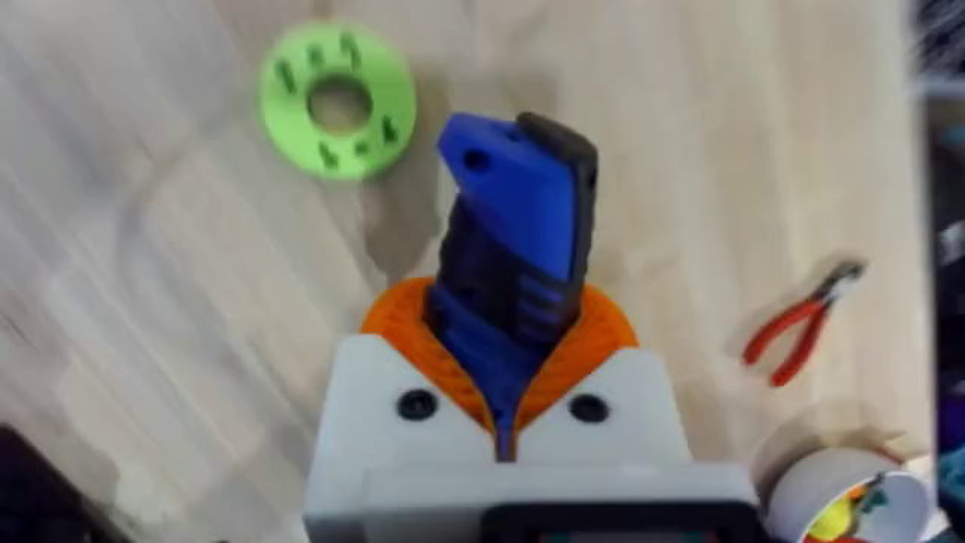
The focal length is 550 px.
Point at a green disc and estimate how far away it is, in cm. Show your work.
Position in the image: (323, 52)
Edge pixels: (260, 103), (415, 103)
Apparent span = 415 - 260 = 155 px
Actual span ≈ 8.7 cm
Distance = focal length × actual span / apparent span = 550 × 8.7 / 155 = 30.9 cm
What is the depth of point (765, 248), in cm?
45.5
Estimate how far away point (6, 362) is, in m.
0.342
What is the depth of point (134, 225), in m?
0.333
